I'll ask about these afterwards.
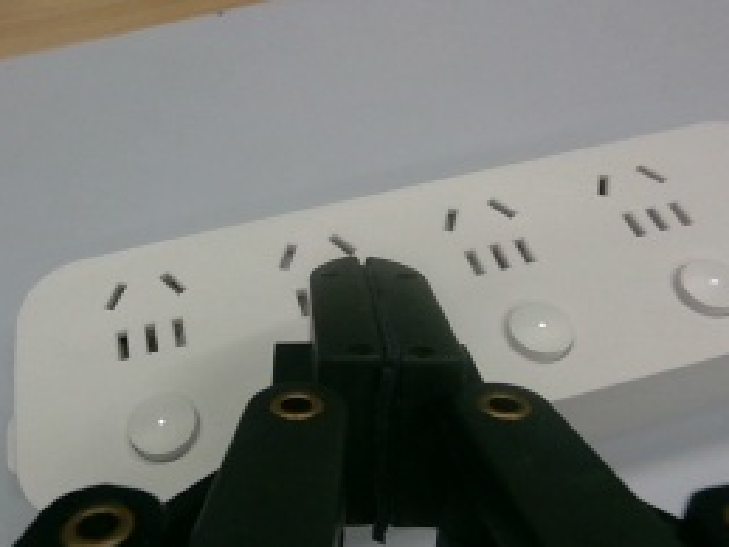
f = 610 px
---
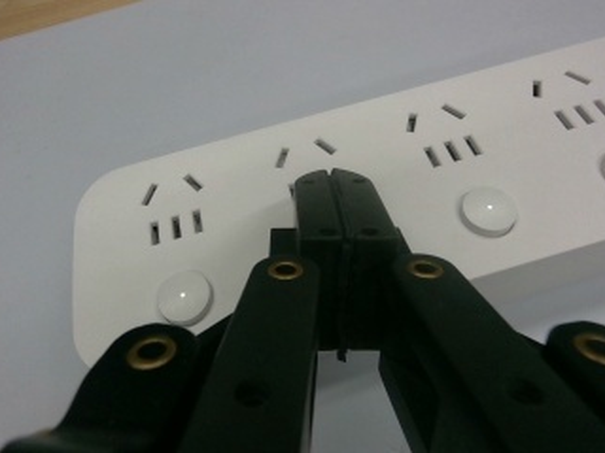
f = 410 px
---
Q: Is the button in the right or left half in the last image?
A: Right
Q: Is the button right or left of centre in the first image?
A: Left
